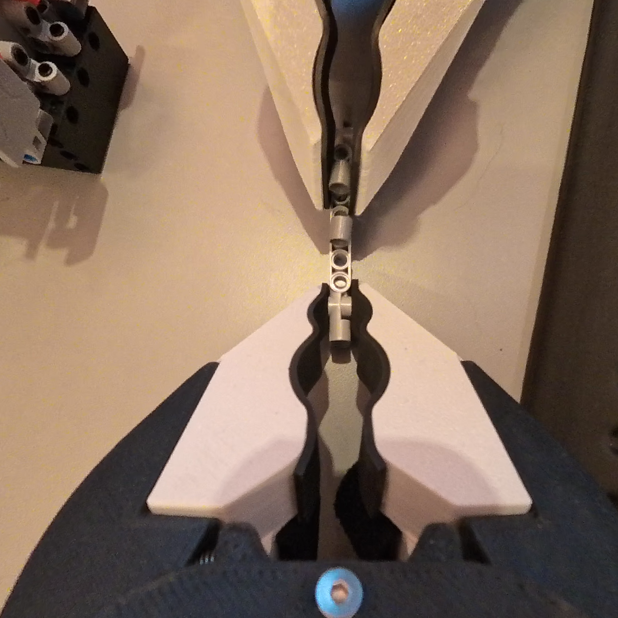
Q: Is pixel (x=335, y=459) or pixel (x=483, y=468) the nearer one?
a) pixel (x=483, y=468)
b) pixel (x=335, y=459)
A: a
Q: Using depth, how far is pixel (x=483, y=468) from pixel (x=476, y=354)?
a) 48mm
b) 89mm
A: b
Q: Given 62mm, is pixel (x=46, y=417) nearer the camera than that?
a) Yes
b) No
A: b
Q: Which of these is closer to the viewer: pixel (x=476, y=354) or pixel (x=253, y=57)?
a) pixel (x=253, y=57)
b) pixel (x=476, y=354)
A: b
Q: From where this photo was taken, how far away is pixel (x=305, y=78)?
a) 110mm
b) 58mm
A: a
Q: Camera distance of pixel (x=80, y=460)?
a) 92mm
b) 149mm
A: b
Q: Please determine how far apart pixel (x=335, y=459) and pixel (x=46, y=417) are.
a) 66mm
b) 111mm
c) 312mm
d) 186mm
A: b
